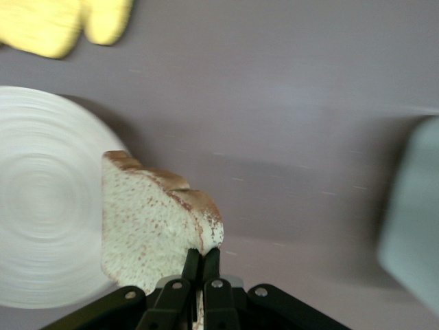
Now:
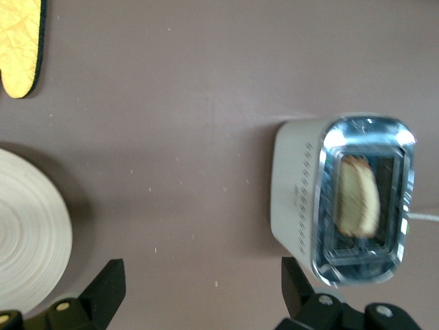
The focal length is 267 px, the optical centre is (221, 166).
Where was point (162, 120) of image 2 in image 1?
[265, 93]
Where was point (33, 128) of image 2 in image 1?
[112, 83]
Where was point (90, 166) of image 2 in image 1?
[169, 139]
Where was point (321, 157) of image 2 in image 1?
out of view
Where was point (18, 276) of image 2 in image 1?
[76, 253]
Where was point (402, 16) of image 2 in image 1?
out of view
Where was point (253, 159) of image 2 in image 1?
[372, 161]
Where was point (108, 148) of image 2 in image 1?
[194, 120]
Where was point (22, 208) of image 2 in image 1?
[88, 177]
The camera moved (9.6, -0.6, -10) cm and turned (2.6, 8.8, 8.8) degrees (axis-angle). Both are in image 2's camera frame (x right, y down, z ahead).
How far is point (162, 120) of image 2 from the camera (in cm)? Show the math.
Same point in image 1: (265, 93)
Lens distortion: small
With the camera's turn undone = (265, 93) rotated by (-2.6, -8.8, -8.8) degrees = (213, 104)
Shift in x = 213 - 162 = 51 px
Pixels from centre = 213 - 221 = -8 px
Depth = (focal length * move right - pixels from centre * move ahead) / shift = (267 * 9.6 - (-8) * (-10)) / 51 = (2563.2 - 80) / 51 = 2483.2 / 51 = 48.7 cm
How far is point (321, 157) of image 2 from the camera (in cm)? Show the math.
Same point in image 1: out of view, so can't triangulate
Depth by eye ~ 35.6 cm
